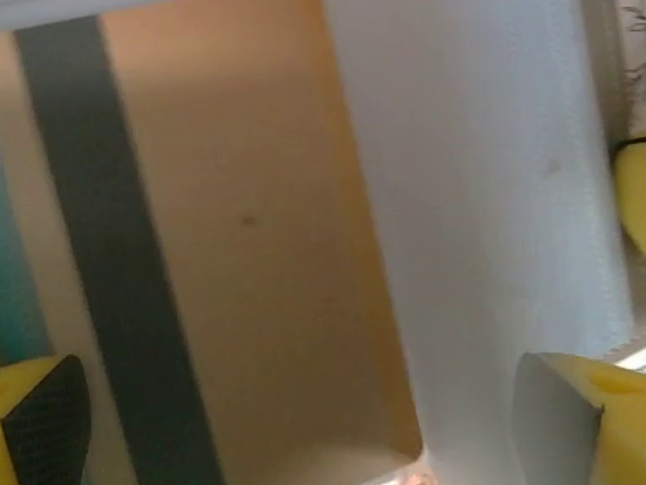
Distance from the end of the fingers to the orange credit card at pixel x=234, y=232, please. roughly 2.7 cm
